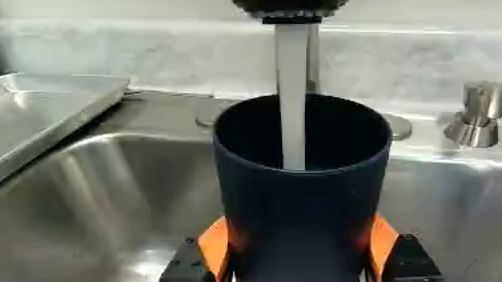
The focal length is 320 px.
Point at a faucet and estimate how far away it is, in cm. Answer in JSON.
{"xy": [472, 128], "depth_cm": 33.1}
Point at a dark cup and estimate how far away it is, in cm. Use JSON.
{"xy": [300, 226], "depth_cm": 11.2}
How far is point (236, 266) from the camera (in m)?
0.146
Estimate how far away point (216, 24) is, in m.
0.425
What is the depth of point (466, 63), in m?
0.380
